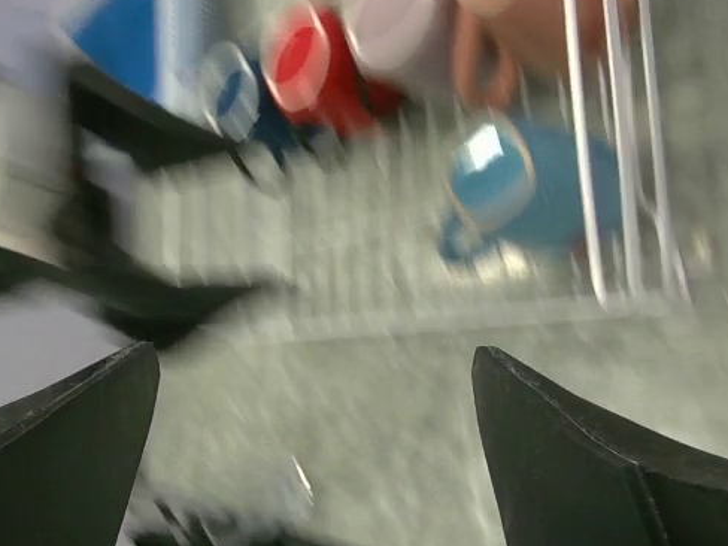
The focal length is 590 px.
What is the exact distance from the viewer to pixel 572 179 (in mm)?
310

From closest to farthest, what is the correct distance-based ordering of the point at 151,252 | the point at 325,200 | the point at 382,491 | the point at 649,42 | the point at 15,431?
the point at 15,431 → the point at 649,42 → the point at 382,491 → the point at 325,200 → the point at 151,252

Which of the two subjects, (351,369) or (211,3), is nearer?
(351,369)

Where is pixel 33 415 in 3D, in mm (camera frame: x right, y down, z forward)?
(-54, 23, 92)

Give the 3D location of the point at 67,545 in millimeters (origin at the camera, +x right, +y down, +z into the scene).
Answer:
(-51, 47, 97)

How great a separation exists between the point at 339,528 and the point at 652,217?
409mm

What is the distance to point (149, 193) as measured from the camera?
88.4 centimetres

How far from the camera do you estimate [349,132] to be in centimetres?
50.0

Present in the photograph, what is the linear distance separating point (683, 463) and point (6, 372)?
90.7 cm

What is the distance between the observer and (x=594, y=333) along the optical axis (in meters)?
0.419

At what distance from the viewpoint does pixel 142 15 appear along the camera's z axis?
78.3 centimetres

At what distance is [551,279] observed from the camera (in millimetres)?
442

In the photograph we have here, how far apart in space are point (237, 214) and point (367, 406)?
0.992 feet

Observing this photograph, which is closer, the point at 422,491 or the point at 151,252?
the point at 422,491

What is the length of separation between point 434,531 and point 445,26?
15.77 inches

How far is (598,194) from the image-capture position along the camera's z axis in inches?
13.20

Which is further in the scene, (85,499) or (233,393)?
(233,393)

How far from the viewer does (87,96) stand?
29.0cm

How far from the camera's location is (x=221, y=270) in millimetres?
741

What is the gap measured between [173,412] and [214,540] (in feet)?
0.663

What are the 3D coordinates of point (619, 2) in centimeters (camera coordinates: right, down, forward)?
(14.1, -15.0, 33.2)

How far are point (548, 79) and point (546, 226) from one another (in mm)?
178

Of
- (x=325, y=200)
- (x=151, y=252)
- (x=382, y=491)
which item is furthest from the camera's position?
(x=151, y=252)
